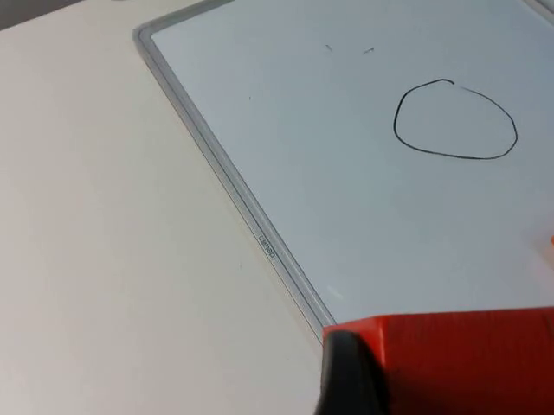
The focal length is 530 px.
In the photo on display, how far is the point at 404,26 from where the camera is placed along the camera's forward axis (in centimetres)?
55.1

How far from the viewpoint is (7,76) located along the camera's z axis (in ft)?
1.765

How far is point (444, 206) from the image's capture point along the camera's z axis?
44.2 cm

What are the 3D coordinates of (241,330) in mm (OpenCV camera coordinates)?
(-29, 85, 397)

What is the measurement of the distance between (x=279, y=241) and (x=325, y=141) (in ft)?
0.358

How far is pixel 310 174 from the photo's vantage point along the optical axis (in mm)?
463

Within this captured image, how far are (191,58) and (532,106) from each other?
1.084 feet

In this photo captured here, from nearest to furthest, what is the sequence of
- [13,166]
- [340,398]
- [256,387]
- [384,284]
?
[340,398]
[256,387]
[384,284]
[13,166]

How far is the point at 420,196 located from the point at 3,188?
361mm

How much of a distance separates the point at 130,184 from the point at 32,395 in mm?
183

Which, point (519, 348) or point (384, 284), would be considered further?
point (384, 284)

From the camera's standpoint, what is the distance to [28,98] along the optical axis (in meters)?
0.522

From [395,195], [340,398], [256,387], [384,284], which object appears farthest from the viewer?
[395,195]

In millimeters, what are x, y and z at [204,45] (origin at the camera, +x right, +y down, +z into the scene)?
(-77, -177, 549)

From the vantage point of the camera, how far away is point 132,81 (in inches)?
20.79

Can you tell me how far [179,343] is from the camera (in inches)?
15.49

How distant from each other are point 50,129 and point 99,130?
0.151 ft

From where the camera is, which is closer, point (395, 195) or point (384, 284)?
point (384, 284)

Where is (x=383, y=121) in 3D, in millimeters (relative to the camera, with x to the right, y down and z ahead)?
(95, -88, 488)

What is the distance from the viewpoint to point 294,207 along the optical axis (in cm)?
44.7

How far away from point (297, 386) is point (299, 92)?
0.903ft

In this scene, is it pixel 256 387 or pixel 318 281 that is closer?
pixel 256 387

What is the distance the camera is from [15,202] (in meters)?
0.461
